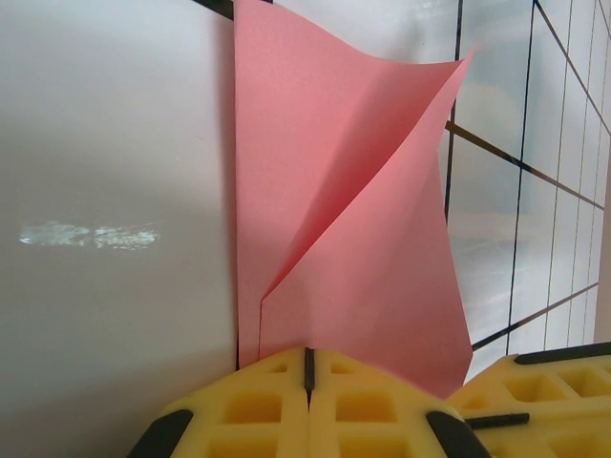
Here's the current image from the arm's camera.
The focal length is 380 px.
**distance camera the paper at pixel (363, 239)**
about 10.9 centimeters

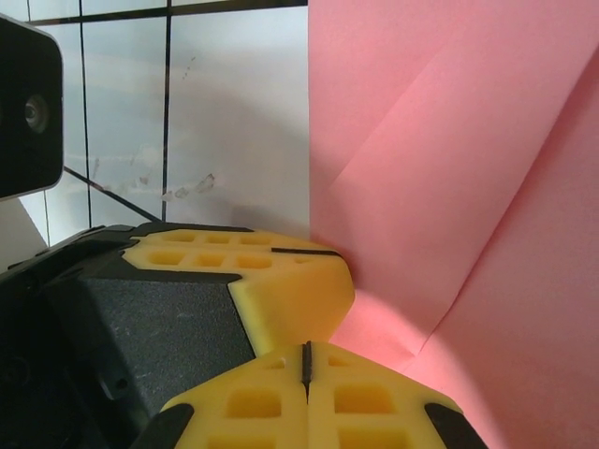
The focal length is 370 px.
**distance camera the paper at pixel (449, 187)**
about 9.5 centimeters

